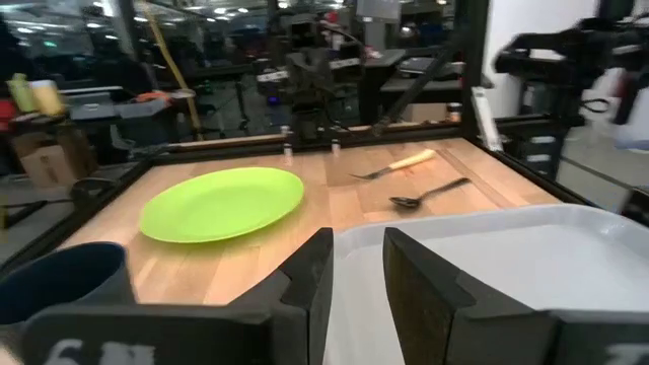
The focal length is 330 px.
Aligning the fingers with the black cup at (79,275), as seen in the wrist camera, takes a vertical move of 3.7 in down.
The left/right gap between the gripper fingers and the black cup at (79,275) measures 7.9 in left.
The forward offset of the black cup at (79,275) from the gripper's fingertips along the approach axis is 4.4 in.
